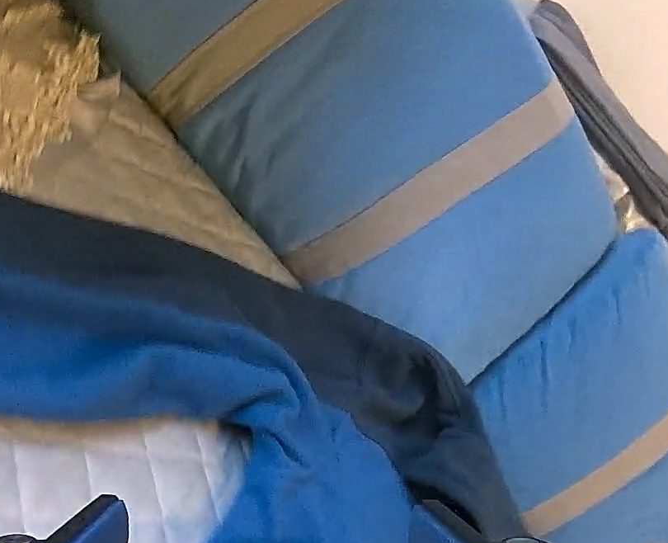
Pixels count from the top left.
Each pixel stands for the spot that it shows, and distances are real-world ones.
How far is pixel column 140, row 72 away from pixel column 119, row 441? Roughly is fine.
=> 35 cm
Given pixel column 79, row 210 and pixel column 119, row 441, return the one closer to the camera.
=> pixel column 119, row 441
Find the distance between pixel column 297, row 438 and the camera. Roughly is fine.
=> 40 cm
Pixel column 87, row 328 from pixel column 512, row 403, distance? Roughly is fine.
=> 46 cm
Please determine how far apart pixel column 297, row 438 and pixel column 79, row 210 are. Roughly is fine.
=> 22 cm
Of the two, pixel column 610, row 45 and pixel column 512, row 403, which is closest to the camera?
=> pixel column 512, row 403
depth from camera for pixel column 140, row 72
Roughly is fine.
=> 53 cm
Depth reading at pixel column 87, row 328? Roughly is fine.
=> 33 cm
